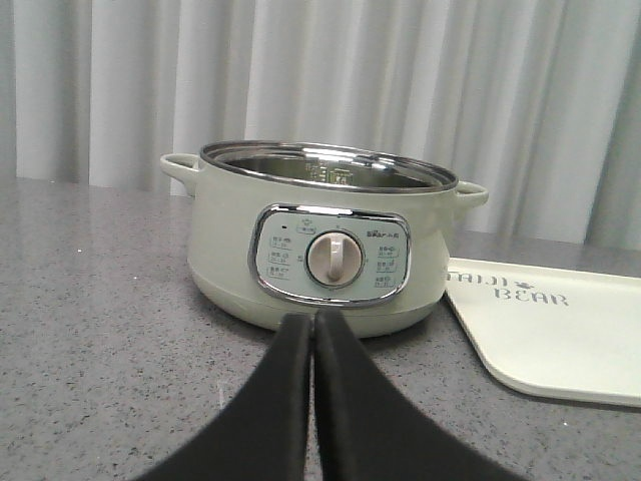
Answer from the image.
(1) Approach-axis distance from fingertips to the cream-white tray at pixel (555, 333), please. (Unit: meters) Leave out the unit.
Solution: 0.284
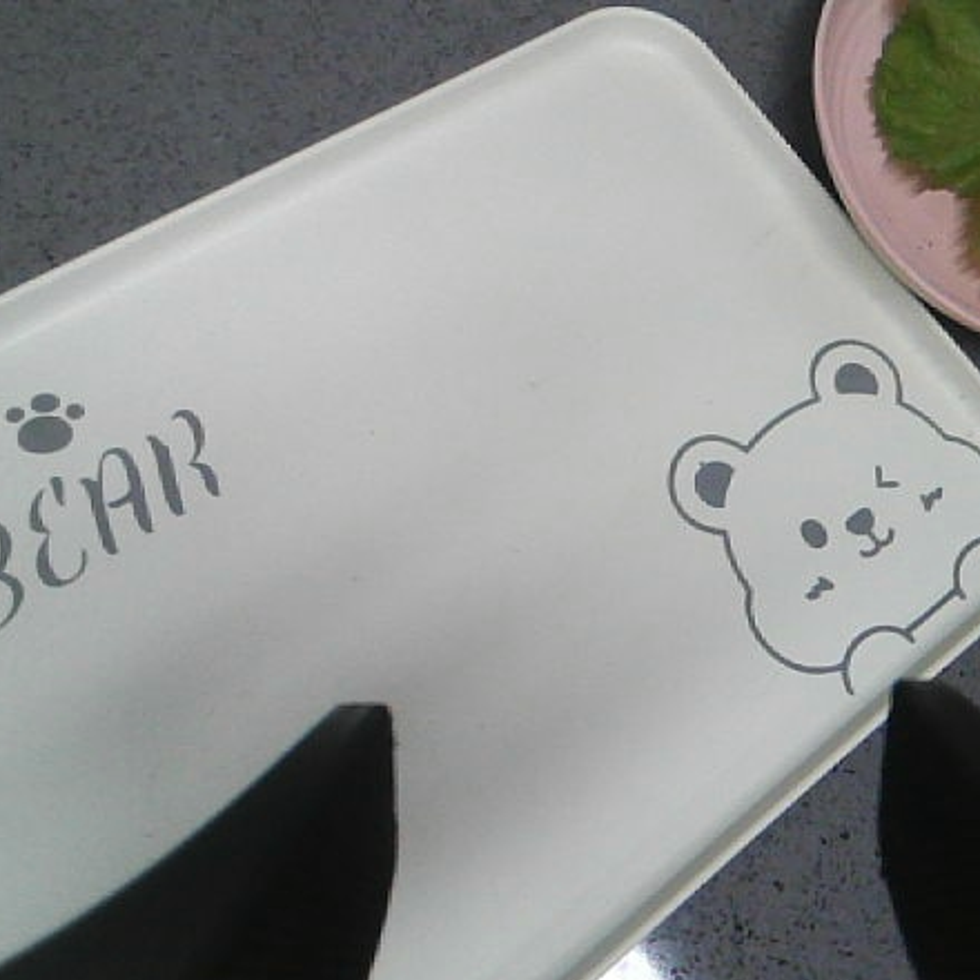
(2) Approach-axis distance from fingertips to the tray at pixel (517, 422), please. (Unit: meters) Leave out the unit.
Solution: 0.250
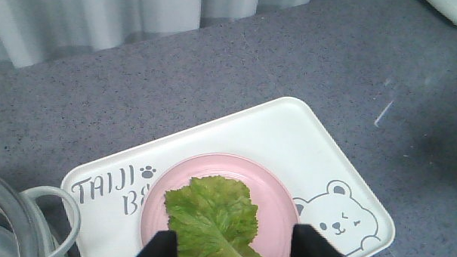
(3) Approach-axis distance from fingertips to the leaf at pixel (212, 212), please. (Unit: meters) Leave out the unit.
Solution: 0.304
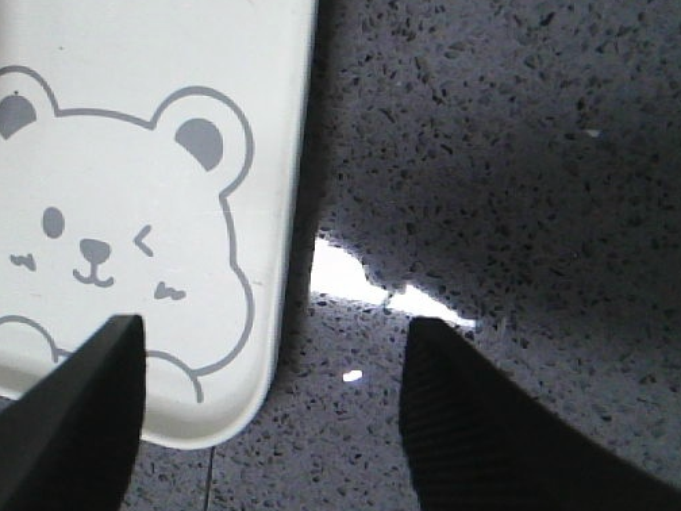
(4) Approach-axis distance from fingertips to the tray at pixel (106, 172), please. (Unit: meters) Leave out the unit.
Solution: 0.110
